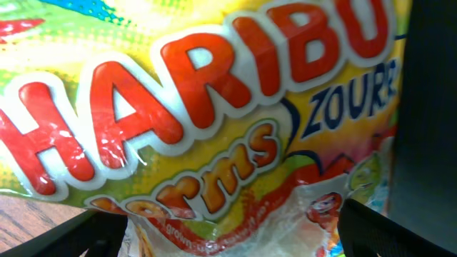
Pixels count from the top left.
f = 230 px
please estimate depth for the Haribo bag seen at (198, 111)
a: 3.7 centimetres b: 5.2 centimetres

b

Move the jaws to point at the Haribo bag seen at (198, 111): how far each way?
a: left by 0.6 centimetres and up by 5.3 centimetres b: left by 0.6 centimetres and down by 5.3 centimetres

a

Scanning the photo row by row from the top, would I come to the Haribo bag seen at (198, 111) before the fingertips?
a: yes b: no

a

